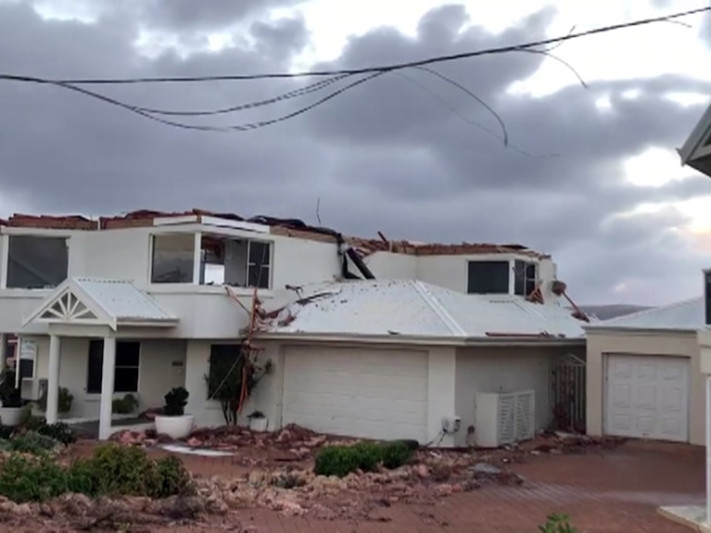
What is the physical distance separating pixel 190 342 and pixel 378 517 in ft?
35.1

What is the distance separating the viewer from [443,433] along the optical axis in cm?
1787

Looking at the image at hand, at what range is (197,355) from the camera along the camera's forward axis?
806 inches

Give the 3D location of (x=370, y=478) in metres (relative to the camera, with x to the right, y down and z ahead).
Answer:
(0.23, 3.31, 13.37)

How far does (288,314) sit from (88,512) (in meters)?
11.5

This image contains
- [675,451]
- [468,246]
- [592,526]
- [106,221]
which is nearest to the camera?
[592,526]

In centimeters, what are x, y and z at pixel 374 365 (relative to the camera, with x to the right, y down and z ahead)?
(43, 222, 1923)

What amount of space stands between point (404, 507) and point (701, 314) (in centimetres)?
1109

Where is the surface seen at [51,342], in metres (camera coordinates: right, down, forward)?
(-6.92, 1.73, 19.38)

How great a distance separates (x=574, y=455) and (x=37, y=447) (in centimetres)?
1036

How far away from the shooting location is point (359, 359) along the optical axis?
19.4 m

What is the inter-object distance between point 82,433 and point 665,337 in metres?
13.2

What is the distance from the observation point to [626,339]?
19.8 metres

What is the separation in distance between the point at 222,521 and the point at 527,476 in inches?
257

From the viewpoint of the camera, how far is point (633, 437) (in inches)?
772

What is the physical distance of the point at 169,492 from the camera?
37.2ft

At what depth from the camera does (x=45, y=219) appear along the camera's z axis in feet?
73.4

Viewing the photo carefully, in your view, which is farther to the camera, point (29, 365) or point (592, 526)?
point (29, 365)

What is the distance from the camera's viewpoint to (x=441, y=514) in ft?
36.8

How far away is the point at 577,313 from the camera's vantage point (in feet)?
87.4

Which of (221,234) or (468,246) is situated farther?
(468,246)

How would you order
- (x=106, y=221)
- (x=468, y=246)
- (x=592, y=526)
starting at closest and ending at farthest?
(x=592, y=526) → (x=106, y=221) → (x=468, y=246)

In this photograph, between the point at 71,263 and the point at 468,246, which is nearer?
the point at 71,263
